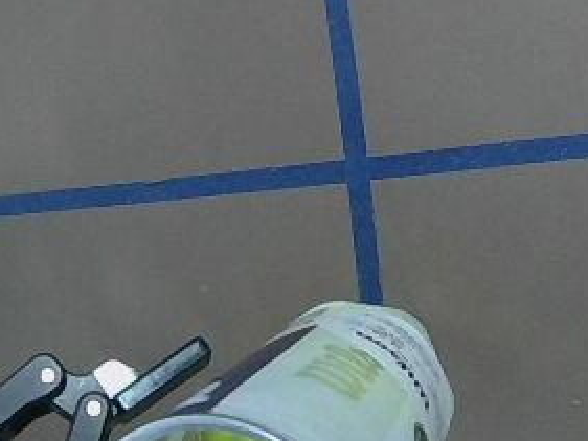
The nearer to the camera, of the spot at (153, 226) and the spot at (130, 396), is the spot at (130, 396).
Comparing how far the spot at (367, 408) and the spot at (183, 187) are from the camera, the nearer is the spot at (367, 408).
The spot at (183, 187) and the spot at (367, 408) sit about 0.183 meters from each other.
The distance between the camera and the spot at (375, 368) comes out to 0.313 meters.
